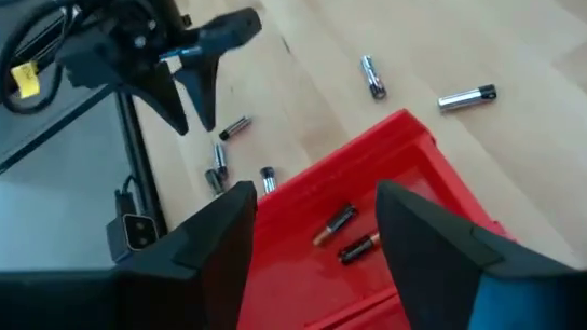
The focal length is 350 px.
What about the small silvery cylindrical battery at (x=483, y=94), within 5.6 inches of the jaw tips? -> no
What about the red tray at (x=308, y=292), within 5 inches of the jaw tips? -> no
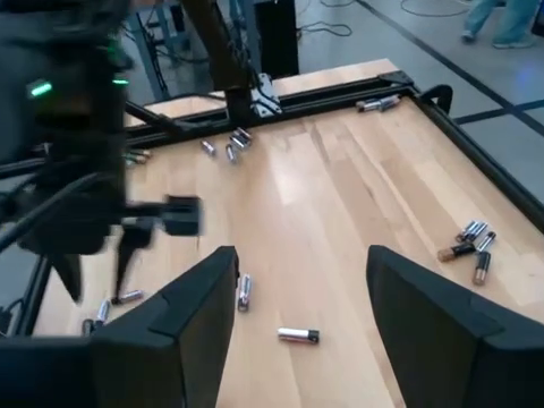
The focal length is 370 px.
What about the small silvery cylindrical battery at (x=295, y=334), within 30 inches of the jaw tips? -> yes
